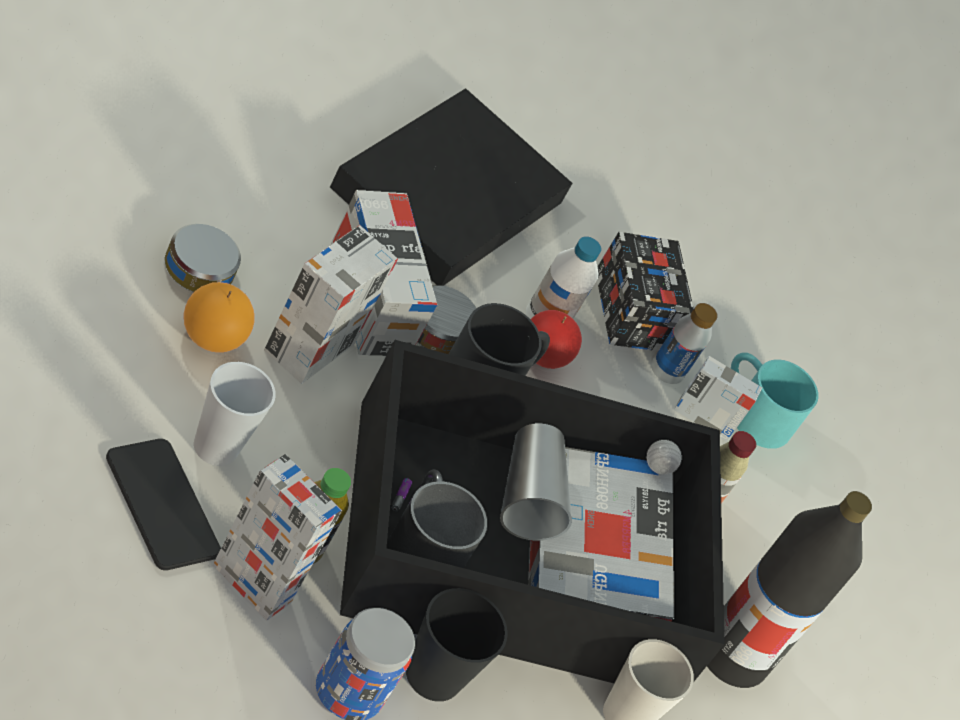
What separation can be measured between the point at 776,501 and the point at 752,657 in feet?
0.98

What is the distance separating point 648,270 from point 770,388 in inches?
8.48

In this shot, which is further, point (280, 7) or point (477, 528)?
point (280, 7)

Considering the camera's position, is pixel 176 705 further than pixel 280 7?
No

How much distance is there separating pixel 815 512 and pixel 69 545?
2.602 feet

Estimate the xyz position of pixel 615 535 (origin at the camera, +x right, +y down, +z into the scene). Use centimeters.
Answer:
(15.2, 19.7, 273.4)

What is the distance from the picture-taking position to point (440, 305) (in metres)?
2.91

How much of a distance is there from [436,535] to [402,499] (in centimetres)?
5.6

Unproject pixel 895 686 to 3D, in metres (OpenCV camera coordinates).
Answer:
(0.486, 0.382, 2.846)

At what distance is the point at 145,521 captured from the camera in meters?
2.60

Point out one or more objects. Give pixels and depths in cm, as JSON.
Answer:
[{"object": "box", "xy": [407, 277], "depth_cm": 283.0}, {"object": "phone", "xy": [163, 504], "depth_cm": 262.4}]

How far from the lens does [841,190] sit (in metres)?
3.37

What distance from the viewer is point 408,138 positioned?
3.06m

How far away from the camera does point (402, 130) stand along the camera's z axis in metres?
3.07

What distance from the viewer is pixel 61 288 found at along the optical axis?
2.77 m

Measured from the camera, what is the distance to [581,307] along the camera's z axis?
9.998 ft

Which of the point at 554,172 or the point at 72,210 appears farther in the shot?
the point at 554,172

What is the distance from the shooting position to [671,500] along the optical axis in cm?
278.4
